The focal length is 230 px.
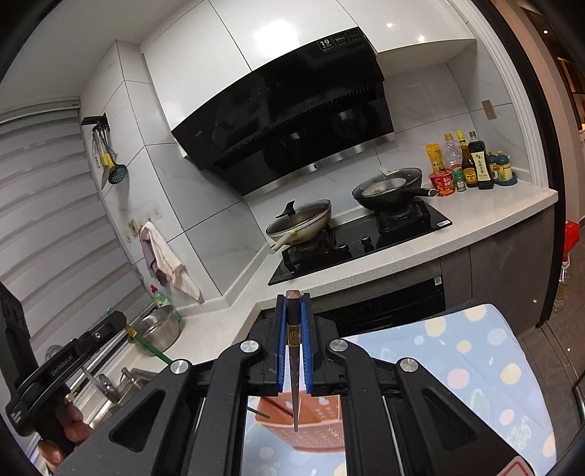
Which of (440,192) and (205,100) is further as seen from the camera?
(440,192)

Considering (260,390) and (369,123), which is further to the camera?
(369,123)

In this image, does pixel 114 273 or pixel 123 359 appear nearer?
pixel 123 359

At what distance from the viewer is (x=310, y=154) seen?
1.044 m

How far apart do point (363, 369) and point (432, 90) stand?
1361 mm

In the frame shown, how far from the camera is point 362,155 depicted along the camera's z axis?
3.524 ft

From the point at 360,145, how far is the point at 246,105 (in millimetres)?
571

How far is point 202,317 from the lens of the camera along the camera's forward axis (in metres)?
0.894

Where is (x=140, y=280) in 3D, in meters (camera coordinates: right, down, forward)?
(-0.799, 0.179, 0.974)

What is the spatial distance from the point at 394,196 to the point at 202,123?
0.822 metres

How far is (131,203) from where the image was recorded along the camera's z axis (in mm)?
809

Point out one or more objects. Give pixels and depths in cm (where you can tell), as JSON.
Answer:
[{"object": "dark brown chopstick", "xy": [293, 385]}, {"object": "dotted blue tablecloth", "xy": [475, 352]}, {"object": "holder", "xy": [318, 428], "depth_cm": 23.3}]

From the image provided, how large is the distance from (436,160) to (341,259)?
2.466ft

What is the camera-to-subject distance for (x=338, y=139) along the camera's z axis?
0.975 metres

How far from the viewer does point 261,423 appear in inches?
10.04

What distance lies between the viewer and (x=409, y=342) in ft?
1.382

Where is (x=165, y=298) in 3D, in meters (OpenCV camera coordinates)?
(-0.614, 0.252, 0.939)

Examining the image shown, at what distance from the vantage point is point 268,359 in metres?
0.075
